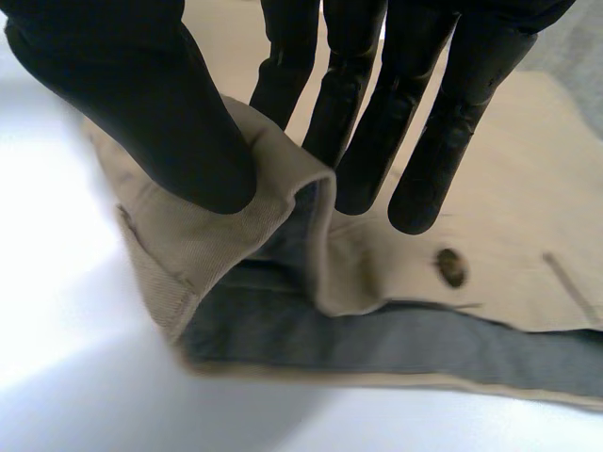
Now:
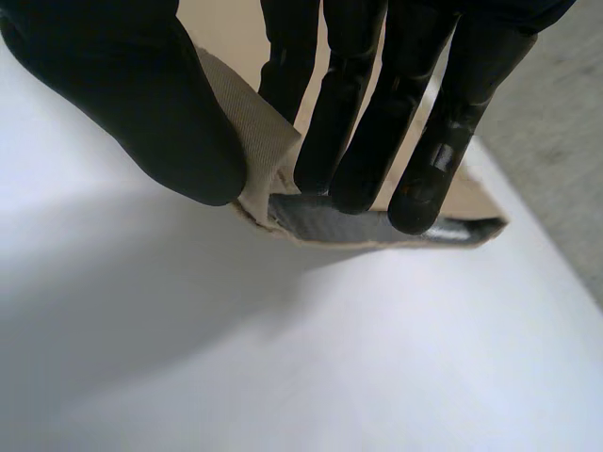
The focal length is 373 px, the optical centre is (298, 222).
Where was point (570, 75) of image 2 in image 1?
out of view
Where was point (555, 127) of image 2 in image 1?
out of view
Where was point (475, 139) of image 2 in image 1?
[595, 124]
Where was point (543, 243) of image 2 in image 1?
out of view
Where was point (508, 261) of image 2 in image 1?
out of view
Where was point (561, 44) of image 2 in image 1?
out of view
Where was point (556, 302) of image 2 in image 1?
out of view
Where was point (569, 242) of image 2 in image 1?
out of view
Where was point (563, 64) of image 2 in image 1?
out of view
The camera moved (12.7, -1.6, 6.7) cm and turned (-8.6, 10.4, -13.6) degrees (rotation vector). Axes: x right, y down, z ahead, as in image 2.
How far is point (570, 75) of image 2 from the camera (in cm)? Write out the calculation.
In image 1: out of view, so can't triangulate
Estimated depth ≈ 53.1 cm
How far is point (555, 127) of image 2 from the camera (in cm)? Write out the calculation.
In image 1: out of view, so can't triangulate
Estimated depth ≈ 55.4 cm
